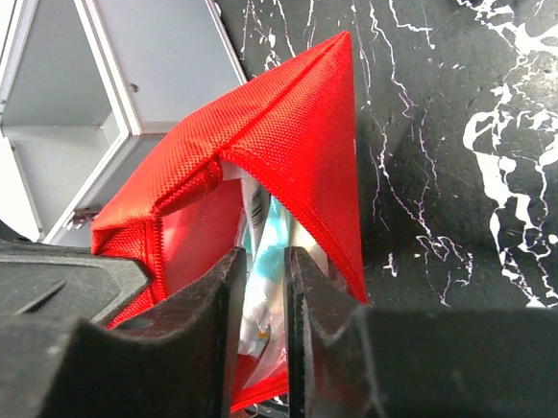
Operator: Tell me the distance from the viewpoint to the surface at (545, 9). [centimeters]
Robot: 17.3 cm
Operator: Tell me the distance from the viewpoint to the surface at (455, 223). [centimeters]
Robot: 21.5 cm
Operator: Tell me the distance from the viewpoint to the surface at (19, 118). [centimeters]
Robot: 39.8 cm
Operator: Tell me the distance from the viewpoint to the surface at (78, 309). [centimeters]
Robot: 15.4 cm
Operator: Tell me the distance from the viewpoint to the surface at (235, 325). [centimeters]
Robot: 13.5 cm
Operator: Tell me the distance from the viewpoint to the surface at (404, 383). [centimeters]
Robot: 3.4 cm
